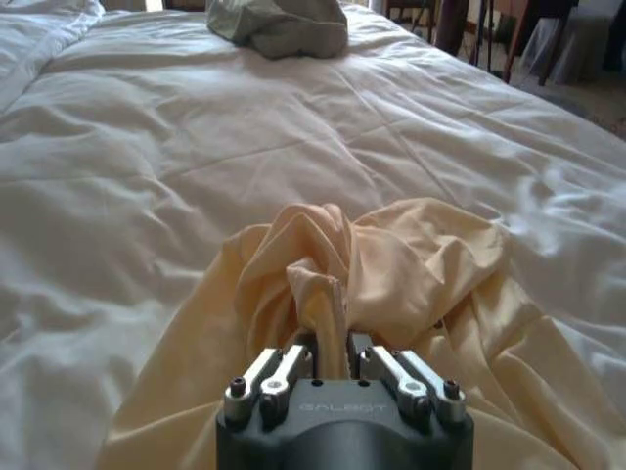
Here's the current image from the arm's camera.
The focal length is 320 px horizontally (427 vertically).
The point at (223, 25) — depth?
Looks like 97.4cm.
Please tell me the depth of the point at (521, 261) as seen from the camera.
Maybe 34.8cm.
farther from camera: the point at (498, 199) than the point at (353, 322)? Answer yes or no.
yes
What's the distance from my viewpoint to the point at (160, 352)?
24.3cm.
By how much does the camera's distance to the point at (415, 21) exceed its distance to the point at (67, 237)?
By about 367.7cm.
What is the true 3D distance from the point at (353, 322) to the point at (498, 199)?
Roughly 30.0cm in a straight line.
